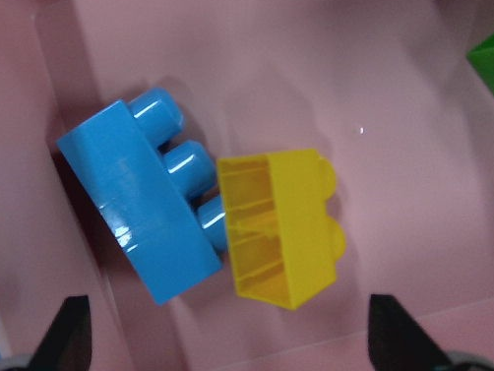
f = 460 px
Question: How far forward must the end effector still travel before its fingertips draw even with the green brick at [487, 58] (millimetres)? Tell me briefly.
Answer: About 80 millimeters.

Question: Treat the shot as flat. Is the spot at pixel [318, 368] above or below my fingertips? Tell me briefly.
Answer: The spot at pixel [318, 368] appears below the fingertips in the shot.

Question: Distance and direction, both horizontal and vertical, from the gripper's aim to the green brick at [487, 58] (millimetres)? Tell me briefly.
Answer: Correction is 133 millimeters right and 88 millimeters up.

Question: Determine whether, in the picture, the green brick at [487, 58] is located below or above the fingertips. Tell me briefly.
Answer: In the picture, the green brick at [487, 58] is above the fingertips.

